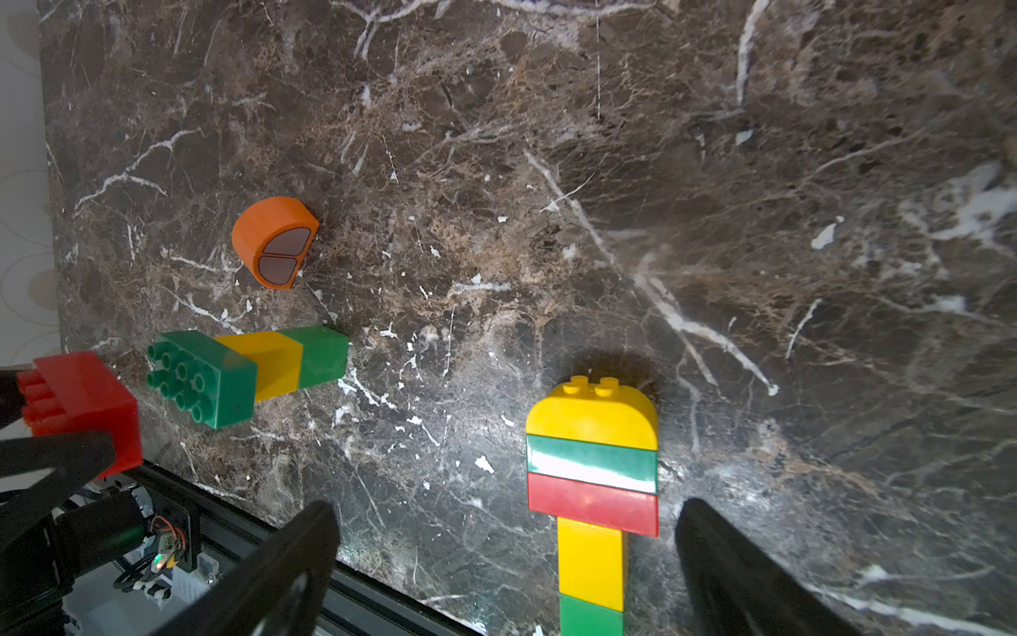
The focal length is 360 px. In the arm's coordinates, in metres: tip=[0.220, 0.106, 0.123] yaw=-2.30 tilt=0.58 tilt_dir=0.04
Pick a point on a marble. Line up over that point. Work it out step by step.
Marble: at (697, 200)
Where the gripper would land: (581, 418)
Error right in the picture ~ 0.047 m
Error up in the picture ~ 0.100 m
Picture right, in the arm's axes = (cos(yaw), sin(yaw)) = (cos(-2.30), sin(-2.30)) = (-0.666, -0.746)
Picture up, in the arm's axes = (-sin(yaw), cos(yaw)) = (0.746, -0.666)
Move = error right * picture right + error up * picture up = 0.047 * (-0.666, -0.746) + 0.100 * (0.746, -0.666) = (0.043, -0.102) m
Goal = tip + move = (0.220, 0.106) + (0.043, -0.102) = (0.263, 0.004) m
Distance to move = sqrt(0.043**2 + (-0.102)**2) = 0.111 m
Lined up before moving (within 0.02 m)? 0.111 >= 0.02, so no
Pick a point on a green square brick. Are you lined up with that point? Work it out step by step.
Green square brick: at (326, 345)
Where the gripper would land: (581, 418)
Error right in the picture ~ -0.186 m
Error up in the picture ~ 0.019 m
Picture right, in the arm's axes = (cos(yaw), sin(yaw)) = (cos(-2.30), sin(-2.30)) = (-0.666, -0.746)
Picture up, in the arm's axes = (-sin(yaw), cos(yaw)) = (0.746, -0.666)
Move = error right * picture right + error up * picture up = -0.186 * (-0.666, -0.746) + 0.019 * (0.746, -0.666) = (0.138, 0.126) m
Goal = tip + move = (0.220, 0.106) + (0.138, 0.126) = (0.358, 0.232) m
Distance to move = sqrt(0.138**2 + 0.126**2) = 0.187 m
Lined up (within 0.02 m)? 0.187 >= 0.02, so no
